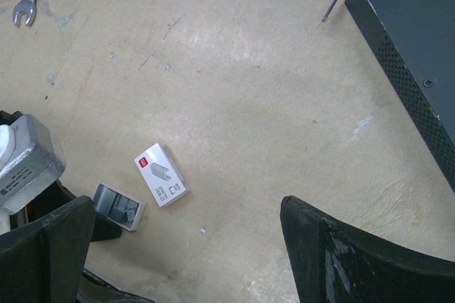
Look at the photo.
Q: how far forward must the claw go to be level with the small white box @ (162, 175)
[A] 4.0cm
[B] 10.3cm
[C] 16.5cm
[D] 6.4cm
A: [B] 10.3cm
Q: What lateral offset do the fingertips have to make up to be aligned with the small white box @ (162, 175)?
[A] right: 2.5cm
[B] left: 2.5cm
A: [B] left: 2.5cm
